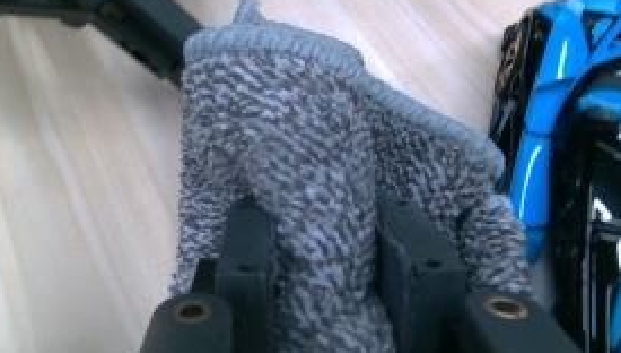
Of the two, the spot at pixel (326,150) and the spot at pixel (604,272), which one is farther back?
the spot at pixel (604,272)
Taking 3.7 centimeters as the threshold, is the bunched grey cloth @ (305,193) beyond it from the camera? Return a boolean.
true
distance from camera to the spot at pixel (330,114)? Roughly is fine.
about 9 centimeters
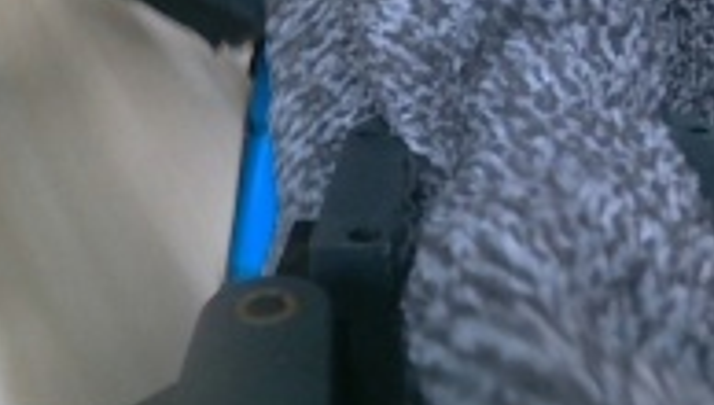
Taking 4 centimeters as the threshold, is the bunched grey cloth @ (561,57) beyond it from the camera? Return a boolean.
true
distance from camera to the spot at pixel (447,241)? Roughly is fine.
about 7 centimeters
